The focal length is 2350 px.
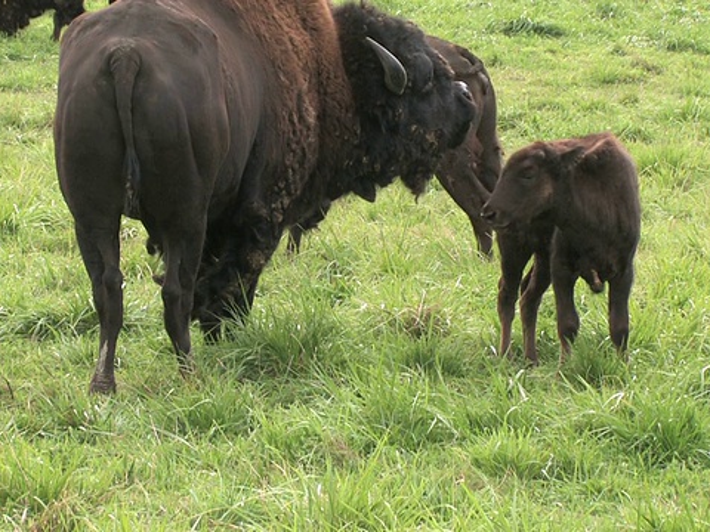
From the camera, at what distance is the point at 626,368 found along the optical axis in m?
10.4

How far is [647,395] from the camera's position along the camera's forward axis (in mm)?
9251

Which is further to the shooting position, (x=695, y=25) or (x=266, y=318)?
(x=695, y=25)

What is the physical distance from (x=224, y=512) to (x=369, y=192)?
6376 mm

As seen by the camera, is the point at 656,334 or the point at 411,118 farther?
the point at 411,118

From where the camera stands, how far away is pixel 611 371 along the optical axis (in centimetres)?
1045

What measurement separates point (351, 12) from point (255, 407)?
465 cm

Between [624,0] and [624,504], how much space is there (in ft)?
72.7

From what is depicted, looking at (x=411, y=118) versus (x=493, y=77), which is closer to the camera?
(x=411, y=118)

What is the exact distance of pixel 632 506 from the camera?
793 centimetres

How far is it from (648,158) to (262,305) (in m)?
5.76

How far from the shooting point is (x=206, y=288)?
1189 centimetres

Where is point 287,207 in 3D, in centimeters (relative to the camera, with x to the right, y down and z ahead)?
(-36, -31, 1259)

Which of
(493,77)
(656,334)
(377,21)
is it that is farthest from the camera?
(493,77)

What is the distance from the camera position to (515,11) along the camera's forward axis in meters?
28.6

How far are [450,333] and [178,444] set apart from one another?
291 cm

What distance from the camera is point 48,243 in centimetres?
1499

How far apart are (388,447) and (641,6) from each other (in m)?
21.2

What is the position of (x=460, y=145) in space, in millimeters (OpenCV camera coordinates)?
(668, -761, 14883)

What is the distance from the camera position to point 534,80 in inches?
924

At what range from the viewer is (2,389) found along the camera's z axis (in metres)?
10.7

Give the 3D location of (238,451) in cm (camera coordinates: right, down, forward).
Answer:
(-44, 71, 899)

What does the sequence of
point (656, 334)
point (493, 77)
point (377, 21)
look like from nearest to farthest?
point (656, 334) < point (377, 21) < point (493, 77)
